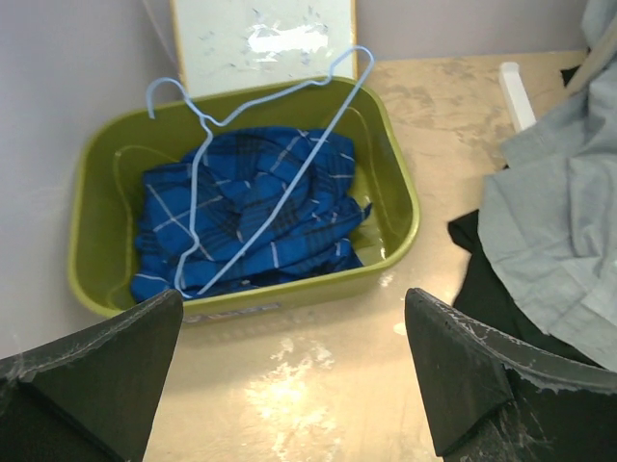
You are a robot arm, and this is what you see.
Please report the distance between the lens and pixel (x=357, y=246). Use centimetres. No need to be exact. approx. 54 centimetres
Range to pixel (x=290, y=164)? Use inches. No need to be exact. approx. 21 inches
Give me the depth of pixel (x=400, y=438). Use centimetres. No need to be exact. approx. 45 centimetres
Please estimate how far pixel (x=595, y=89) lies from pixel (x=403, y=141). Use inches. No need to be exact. approx. 11 inches
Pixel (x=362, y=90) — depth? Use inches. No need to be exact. approx. 19 inches
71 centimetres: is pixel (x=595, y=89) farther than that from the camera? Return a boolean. false
